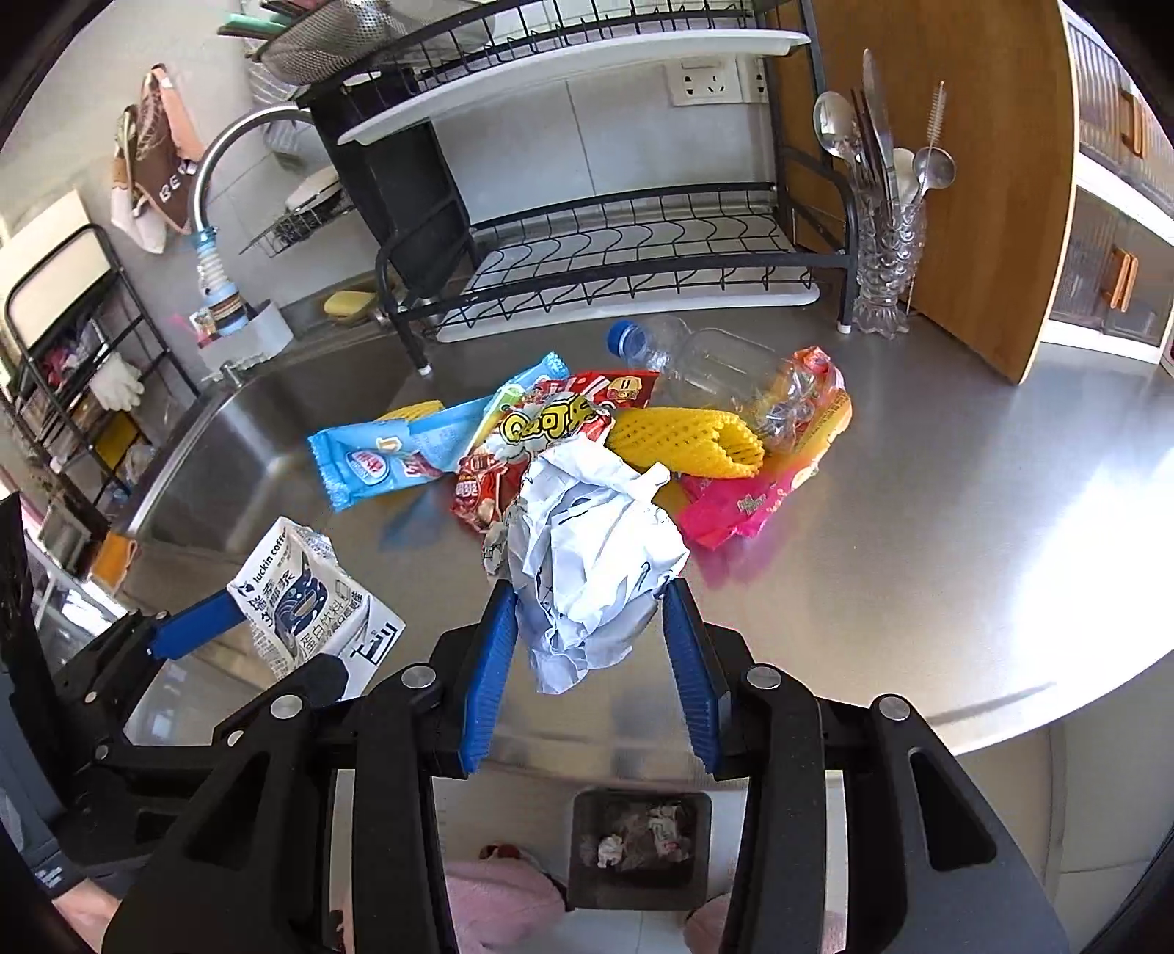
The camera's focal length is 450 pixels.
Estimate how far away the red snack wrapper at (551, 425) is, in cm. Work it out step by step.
Physical size ~ 13.7 cm
Endpoints: (452, 503), (621, 371)
Size in the image = sqrt((621 - 452)**2 + (503 - 371)**2) = 214 px
Depth = focal length * physical size / size in the image = 450 * 13.7 / 214 = 28.8 cm
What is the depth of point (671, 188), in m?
0.457
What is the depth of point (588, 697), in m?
0.200
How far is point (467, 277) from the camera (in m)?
0.499
